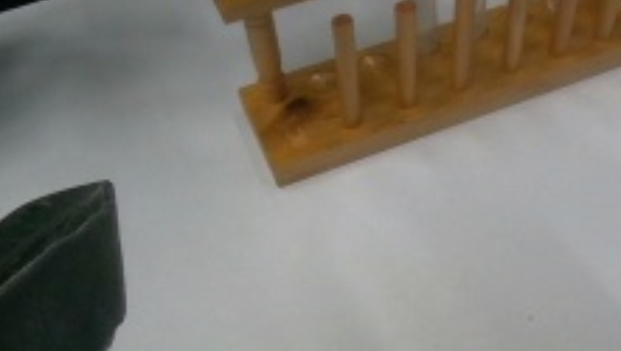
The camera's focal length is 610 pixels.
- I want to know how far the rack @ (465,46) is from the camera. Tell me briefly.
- The rack @ (465,46) lies at roughly 29.1 centimeters from the camera.
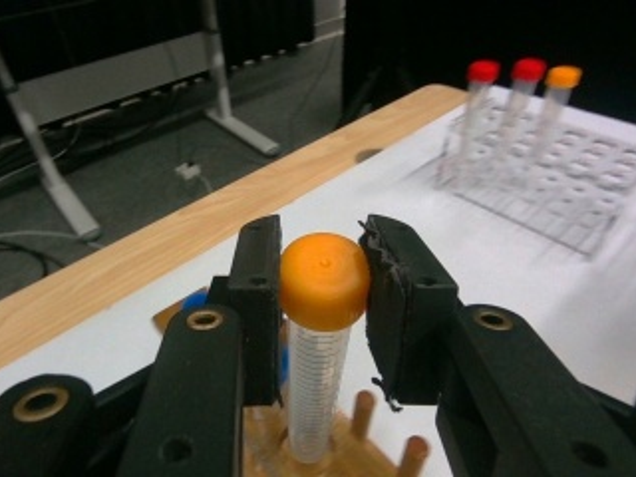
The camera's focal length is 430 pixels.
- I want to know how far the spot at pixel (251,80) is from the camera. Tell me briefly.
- The spot at pixel (251,80) lies at roughly 227.8 centimeters from the camera.
